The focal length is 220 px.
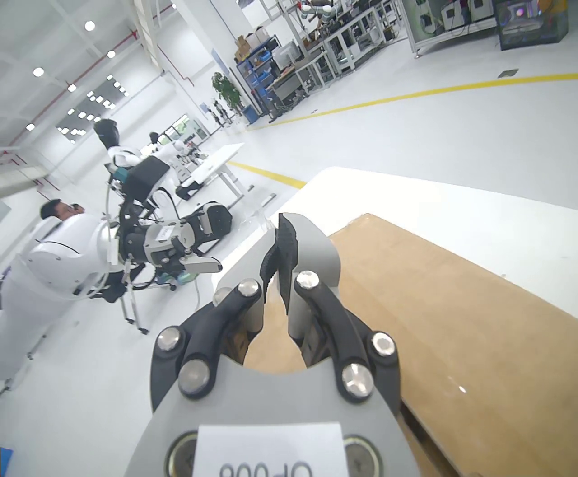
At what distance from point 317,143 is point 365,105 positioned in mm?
770

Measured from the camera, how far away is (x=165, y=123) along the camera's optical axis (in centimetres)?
612.2

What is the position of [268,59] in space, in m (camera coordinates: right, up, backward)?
(-0.268, 3.777, -4.611)

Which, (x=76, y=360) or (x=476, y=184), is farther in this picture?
(x=76, y=360)

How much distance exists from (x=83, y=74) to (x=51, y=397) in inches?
275.17

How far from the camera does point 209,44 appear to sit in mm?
4498

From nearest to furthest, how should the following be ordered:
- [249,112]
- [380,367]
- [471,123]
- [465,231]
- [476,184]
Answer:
1. [380,367]
2. [465,231]
3. [476,184]
4. [471,123]
5. [249,112]

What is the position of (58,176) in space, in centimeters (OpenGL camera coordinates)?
(-574.4, 143.7, -532.0)

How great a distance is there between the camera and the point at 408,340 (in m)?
0.160

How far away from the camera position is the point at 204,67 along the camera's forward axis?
5844mm

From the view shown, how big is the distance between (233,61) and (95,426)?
6.215 m

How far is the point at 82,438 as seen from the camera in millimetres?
1465

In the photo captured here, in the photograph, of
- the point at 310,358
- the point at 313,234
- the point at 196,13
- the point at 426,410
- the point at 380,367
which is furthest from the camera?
the point at 196,13

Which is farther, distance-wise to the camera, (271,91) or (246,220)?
(271,91)

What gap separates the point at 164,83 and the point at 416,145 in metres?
7.026

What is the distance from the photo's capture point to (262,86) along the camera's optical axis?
495.8 centimetres

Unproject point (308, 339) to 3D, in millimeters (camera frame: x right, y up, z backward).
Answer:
(11, -43, -85)

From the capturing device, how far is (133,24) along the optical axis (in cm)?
516.4

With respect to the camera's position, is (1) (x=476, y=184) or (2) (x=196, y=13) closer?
(1) (x=476, y=184)

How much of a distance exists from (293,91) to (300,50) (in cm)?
79.1

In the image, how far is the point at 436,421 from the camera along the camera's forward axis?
0.120 metres

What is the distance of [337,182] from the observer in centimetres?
69.5

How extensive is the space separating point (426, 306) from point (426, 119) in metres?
2.122
